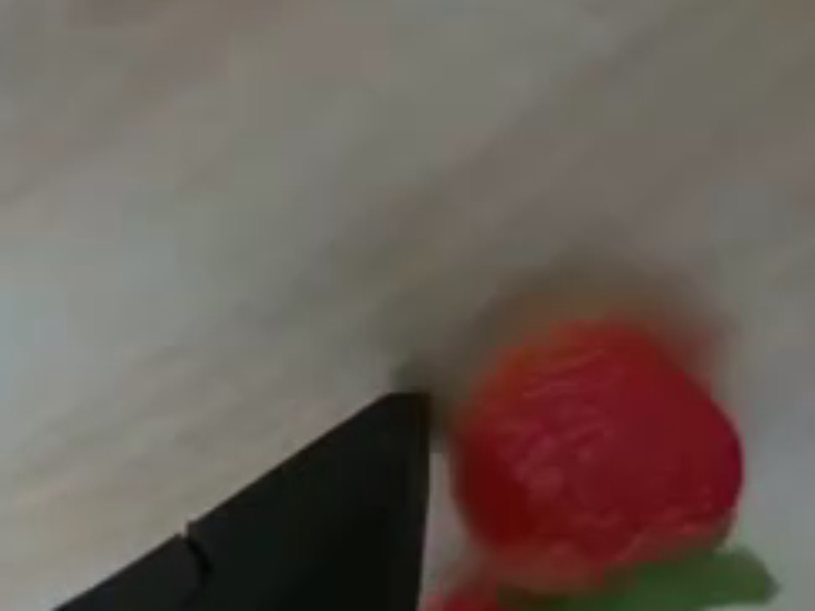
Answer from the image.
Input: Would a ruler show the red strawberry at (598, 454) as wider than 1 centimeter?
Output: yes
